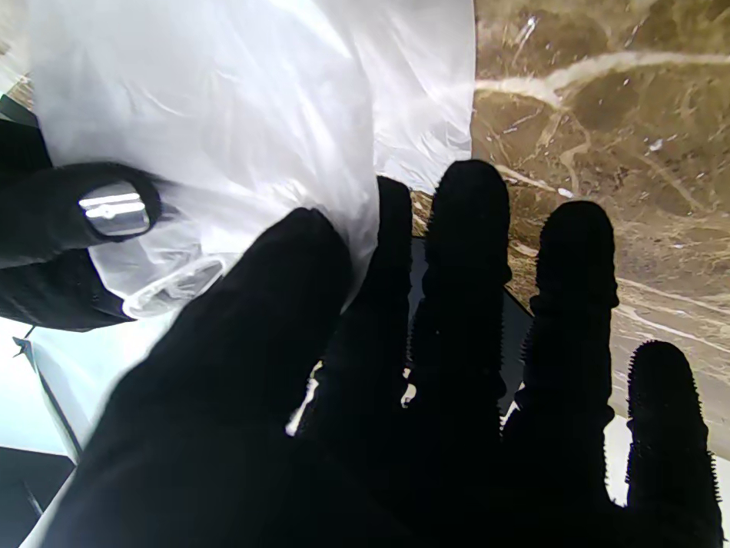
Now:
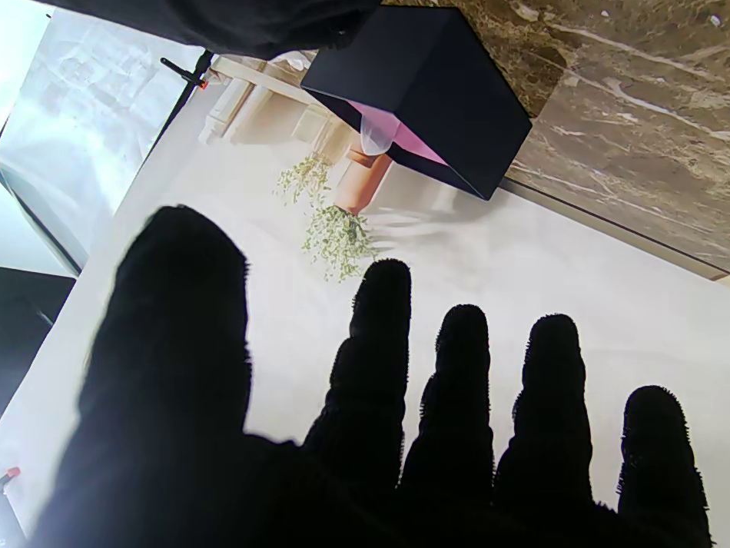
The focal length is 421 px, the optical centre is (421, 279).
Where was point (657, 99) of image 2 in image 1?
[680, 326]
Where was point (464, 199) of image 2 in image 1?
hidden
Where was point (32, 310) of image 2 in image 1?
[27, 496]
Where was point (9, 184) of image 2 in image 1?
[36, 363]
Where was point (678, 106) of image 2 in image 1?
[706, 334]
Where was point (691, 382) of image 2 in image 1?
out of view
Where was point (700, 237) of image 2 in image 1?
out of view
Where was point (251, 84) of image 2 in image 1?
hidden
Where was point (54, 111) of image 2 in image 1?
hidden
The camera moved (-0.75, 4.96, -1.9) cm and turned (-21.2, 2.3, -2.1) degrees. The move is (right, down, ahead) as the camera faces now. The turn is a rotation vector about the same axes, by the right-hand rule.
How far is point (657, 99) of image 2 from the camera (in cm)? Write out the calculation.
Match in image 1: (680, 326)
Lens distortion: small
Without the rotation = (680, 326) rotated by (21.2, -2.3, 2.1) degrees = (664, 178)
Disparity in y = 178 - 99 = 79 px
Pixels from centre = 178 - 279 = -101 px
Depth = (focal length * move down - pixels from centre * move ahead) / disparity = (421 * 4.96 - (-101) * (-1.9)) / 79 = (2088.16 - 191.9) / 79 = 1896.26 / 79 = 24.0 cm
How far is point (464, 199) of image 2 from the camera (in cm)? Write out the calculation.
Match in image 1: hidden, so can't triangulate
Depth ≈ 67.7 cm
